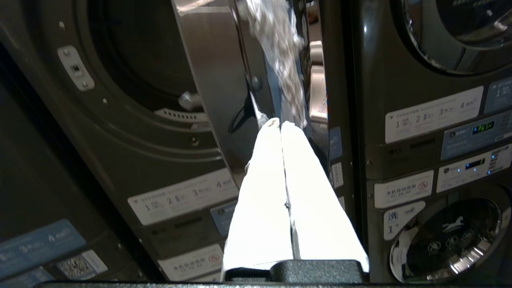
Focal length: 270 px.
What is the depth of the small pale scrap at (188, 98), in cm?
62.5
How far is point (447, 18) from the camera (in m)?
0.599
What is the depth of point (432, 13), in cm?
58.5
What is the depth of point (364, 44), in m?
0.626
